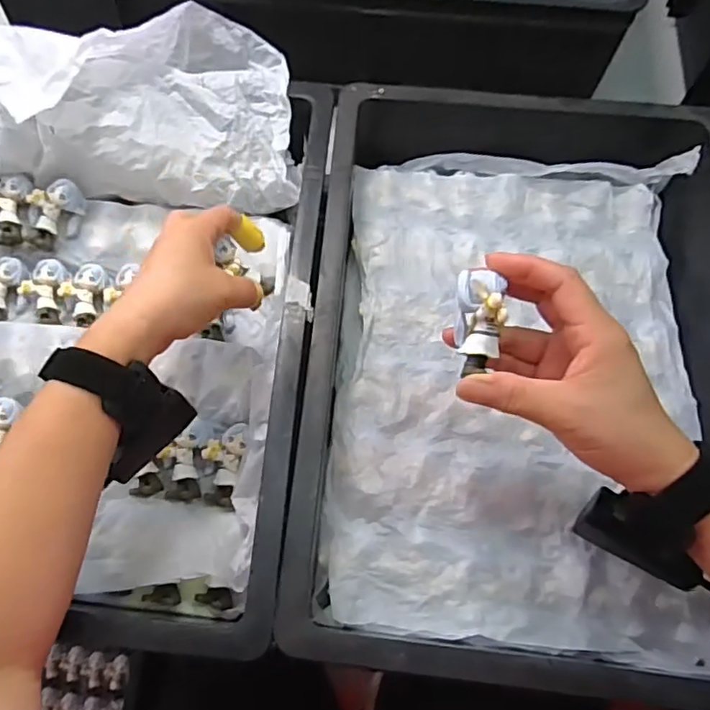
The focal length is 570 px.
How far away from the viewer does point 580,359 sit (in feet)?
1.05

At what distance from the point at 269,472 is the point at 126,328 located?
0.12 metres

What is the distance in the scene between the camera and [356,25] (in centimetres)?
56.9

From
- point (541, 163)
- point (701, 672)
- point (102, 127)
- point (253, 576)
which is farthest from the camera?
point (541, 163)

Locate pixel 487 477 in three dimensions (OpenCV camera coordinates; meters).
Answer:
(0.093, 0.091, 0.419)

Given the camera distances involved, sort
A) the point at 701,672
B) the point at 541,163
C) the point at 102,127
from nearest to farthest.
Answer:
1. the point at 701,672
2. the point at 102,127
3. the point at 541,163

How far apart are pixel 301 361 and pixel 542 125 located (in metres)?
0.33

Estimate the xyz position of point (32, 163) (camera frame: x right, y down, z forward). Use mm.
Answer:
(-275, -160, 472)

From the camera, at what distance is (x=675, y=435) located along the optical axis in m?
0.32

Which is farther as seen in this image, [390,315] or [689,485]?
[390,315]

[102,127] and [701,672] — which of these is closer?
[701,672]

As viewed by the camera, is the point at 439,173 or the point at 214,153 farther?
the point at 439,173

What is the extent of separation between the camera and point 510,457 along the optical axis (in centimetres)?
42.7

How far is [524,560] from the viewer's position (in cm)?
39.0

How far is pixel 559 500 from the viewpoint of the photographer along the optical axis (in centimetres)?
41.3

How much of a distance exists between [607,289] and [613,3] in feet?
0.78

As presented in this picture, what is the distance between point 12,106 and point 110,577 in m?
0.36

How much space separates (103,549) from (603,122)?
0.54 metres

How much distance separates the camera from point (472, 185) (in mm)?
545

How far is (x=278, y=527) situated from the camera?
33.1 centimetres

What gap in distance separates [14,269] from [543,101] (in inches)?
18.52

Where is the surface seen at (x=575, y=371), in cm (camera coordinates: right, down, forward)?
(11.5, 1.1, 32.0)

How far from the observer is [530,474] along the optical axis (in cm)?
42.1
